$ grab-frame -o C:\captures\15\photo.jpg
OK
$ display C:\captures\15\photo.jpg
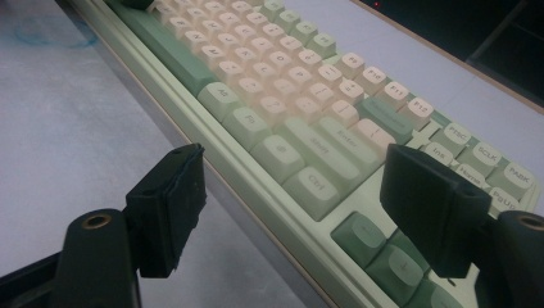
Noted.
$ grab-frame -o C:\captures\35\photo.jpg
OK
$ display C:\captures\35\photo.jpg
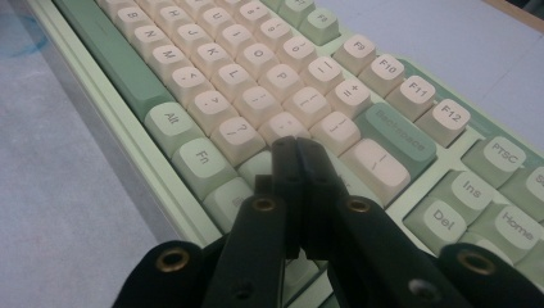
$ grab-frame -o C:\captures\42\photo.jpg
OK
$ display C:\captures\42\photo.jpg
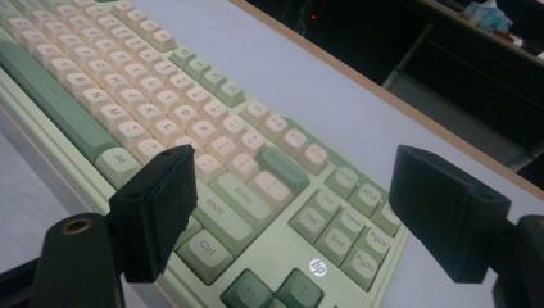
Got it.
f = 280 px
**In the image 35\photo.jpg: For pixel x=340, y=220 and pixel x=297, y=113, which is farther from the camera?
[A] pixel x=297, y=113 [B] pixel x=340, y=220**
A

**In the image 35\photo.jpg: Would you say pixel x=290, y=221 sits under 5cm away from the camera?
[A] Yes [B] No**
B

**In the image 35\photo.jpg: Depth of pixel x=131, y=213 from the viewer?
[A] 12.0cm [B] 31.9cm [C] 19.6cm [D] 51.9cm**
A

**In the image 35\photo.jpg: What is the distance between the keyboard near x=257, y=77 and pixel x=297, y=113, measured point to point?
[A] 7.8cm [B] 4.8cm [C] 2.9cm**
C

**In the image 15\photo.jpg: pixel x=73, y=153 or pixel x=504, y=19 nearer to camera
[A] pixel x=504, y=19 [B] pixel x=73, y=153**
B

